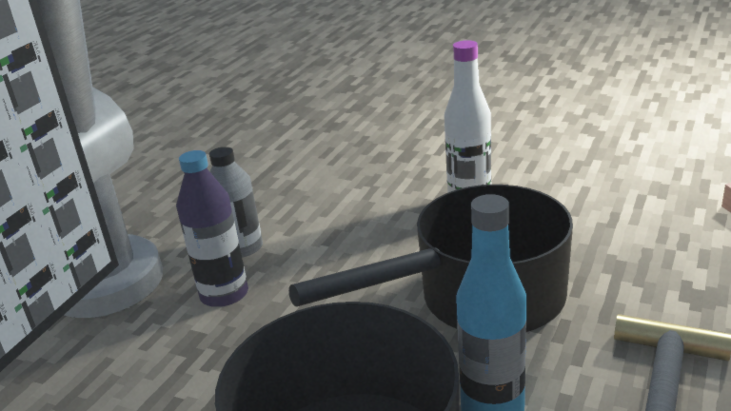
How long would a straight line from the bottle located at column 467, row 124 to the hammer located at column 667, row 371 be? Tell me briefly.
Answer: It comes to 39.6 centimetres.
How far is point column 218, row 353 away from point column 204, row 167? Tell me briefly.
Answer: That's roughly 20.5 centimetres.
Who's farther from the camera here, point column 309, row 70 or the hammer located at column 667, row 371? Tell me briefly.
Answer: Point column 309, row 70 is more distant.
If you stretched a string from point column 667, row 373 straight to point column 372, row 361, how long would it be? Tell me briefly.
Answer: About 27.8 centimetres, straight-line.
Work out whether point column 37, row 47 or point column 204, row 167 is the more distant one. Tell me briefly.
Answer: Farther: point column 204, row 167
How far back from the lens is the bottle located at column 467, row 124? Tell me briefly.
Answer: It's 98.2 centimetres away.
